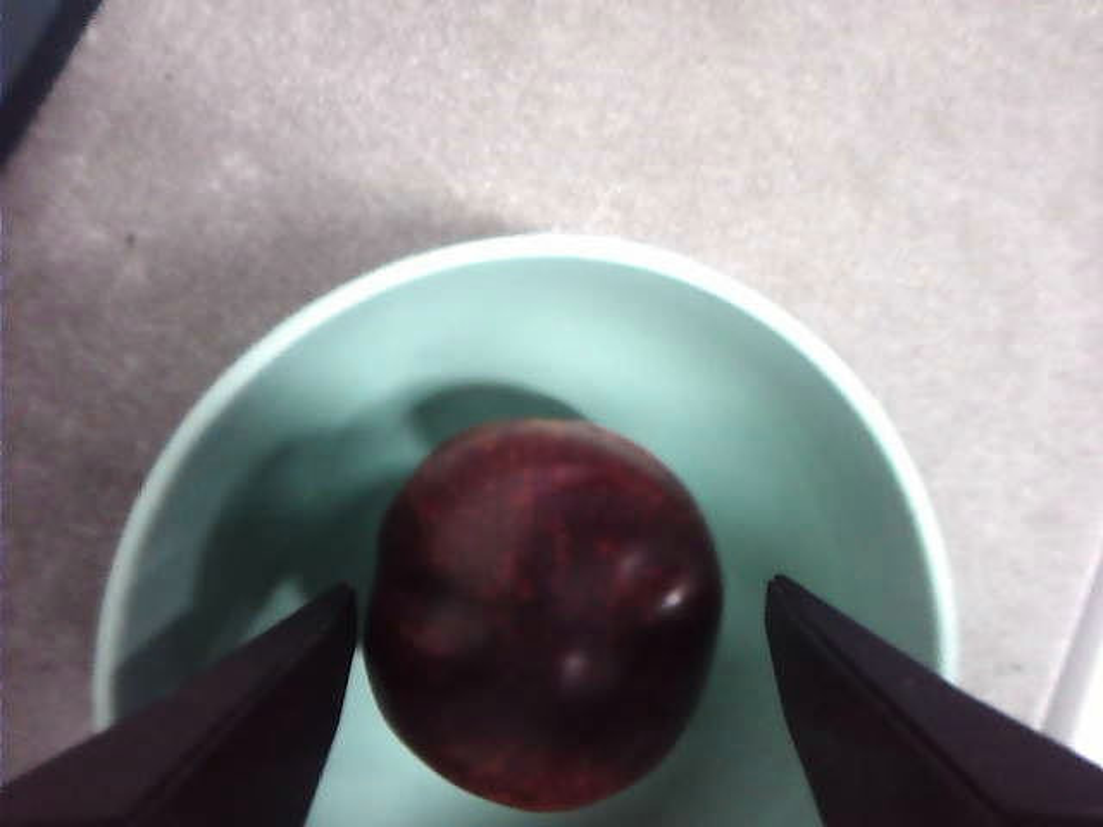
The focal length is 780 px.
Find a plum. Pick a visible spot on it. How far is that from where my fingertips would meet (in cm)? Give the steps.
Where the fingertips would meet: pixel (570, 602), depth ≈ 12.3 cm
Plum: pixel (543, 640), depth ≈ 10.4 cm
Forward = object depth − fingertip depth = 10.4 − 12.3 = -1.9 cm
Right of the fingertips ≈ -0.4 cm
Down from the fingertips ≈ 0.0 cm
Distance = √(forward² + right² + down²) = √((-1.9)² + (-0.4)² + 0.0²) = 1.9 cm
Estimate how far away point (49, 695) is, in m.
0.151
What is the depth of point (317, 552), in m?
0.147
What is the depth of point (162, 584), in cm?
10.8
